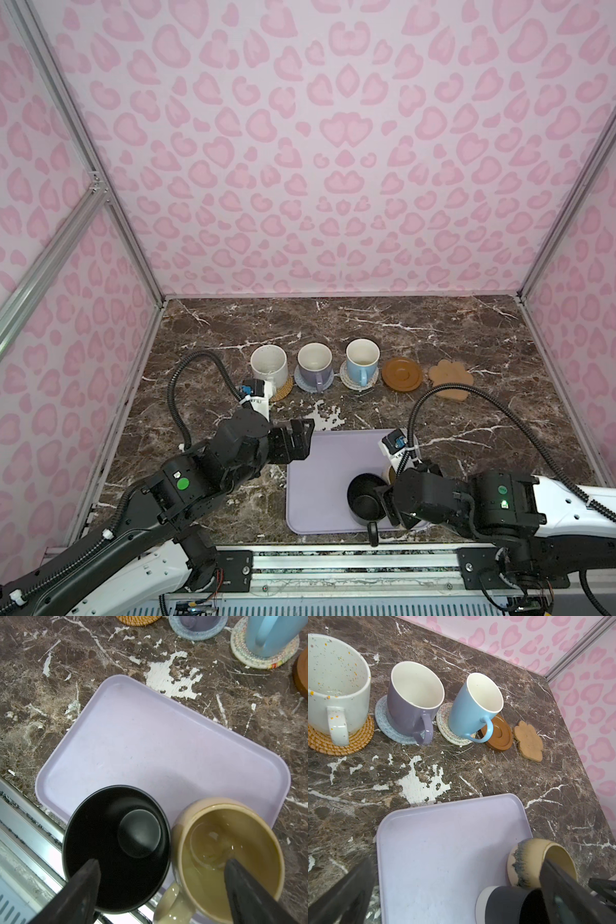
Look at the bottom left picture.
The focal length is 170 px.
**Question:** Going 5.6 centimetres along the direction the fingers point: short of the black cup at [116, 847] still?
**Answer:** Yes

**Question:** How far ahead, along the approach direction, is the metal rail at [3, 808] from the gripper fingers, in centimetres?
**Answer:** 15 centimetres ahead.

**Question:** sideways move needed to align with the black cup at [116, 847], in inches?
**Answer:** Estimate: 2 inches left.

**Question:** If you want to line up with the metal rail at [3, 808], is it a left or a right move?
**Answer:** Left, no doubt.

